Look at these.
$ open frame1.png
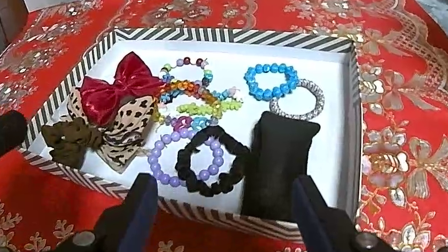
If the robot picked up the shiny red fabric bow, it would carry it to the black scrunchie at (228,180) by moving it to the right in the frame.
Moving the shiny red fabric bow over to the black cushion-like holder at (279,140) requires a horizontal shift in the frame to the right.
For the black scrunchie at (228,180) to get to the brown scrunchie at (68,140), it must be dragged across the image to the left.
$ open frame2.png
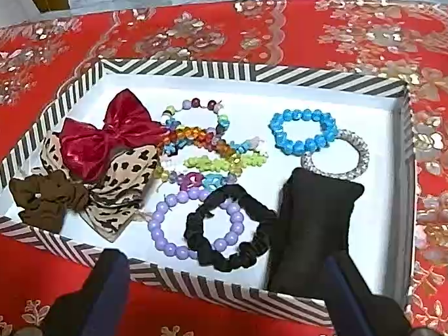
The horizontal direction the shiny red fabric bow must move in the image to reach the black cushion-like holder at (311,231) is right.
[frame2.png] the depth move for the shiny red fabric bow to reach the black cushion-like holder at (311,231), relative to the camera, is closer
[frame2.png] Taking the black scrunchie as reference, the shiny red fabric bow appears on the left side in the photo.
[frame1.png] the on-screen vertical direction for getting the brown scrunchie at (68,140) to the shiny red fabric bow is up
